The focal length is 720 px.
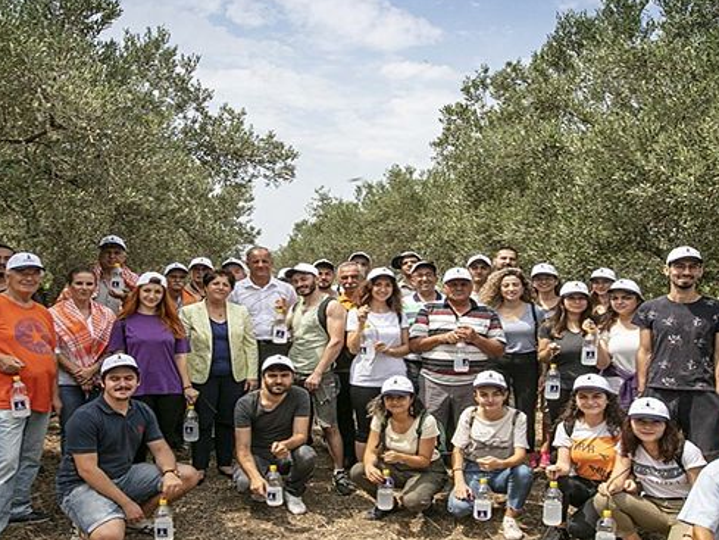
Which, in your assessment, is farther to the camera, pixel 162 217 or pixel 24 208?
pixel 162 217

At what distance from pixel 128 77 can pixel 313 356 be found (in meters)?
10.9

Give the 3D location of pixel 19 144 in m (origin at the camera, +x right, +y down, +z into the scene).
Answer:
(-4.38, -1.61, 9.13)

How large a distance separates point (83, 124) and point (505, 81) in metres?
17.1

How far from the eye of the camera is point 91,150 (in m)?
9.56

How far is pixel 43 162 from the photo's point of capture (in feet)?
30.2

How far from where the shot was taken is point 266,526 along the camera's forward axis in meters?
6.57

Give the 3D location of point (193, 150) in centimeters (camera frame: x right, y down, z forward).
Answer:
(-409, -292, 1757)

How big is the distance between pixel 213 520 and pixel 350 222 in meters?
35.7

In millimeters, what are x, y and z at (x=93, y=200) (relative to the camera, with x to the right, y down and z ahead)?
(-3743, -969, 9967)

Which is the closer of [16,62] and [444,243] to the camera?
[16,62]

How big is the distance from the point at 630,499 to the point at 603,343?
1659 millimetres

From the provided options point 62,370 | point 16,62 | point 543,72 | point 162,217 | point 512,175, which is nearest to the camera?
point 62,370

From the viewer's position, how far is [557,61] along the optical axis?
2244cm

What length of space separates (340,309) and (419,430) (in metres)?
1.58

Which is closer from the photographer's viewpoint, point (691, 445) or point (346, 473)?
point (691, 445)

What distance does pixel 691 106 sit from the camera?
405 inches

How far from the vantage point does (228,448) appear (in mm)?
7832

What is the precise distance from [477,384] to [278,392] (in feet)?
6.28

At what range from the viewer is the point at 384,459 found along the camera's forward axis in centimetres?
679

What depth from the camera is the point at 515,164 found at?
17.0 meters

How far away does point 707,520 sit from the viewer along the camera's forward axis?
15.2 feet

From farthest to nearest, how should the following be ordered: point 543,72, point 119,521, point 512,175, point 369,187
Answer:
point 369,187, point 543,72, point 512,175, point 119,521
